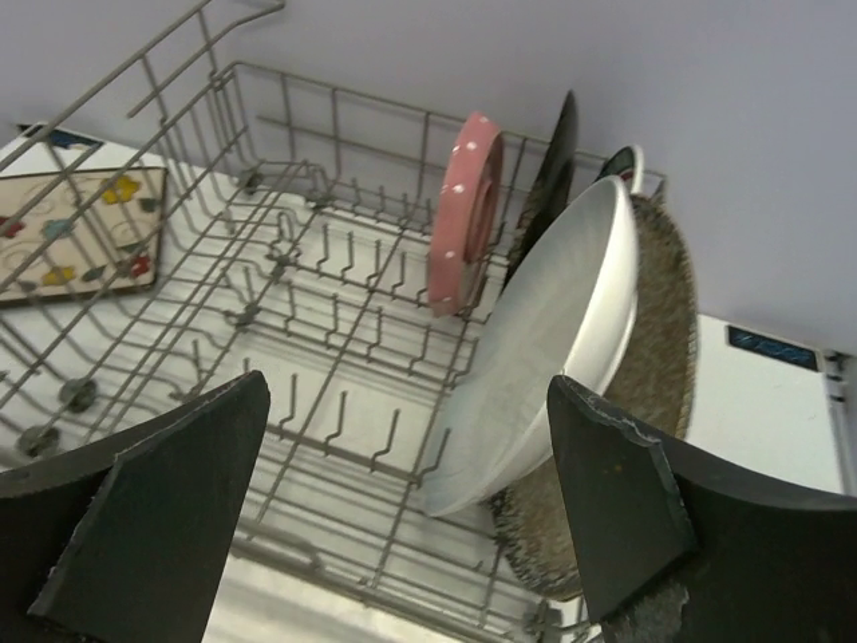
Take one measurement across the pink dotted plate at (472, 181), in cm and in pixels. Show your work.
Physical span ~ 17.8 cm
Opposite edges: (445, 316), (485, 117)
Apparent span = sqrt((485 - 445)**2 + (316 - 117)**2) = 203 px
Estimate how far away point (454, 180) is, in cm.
41.7
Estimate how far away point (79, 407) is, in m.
0.493
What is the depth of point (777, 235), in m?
0.545
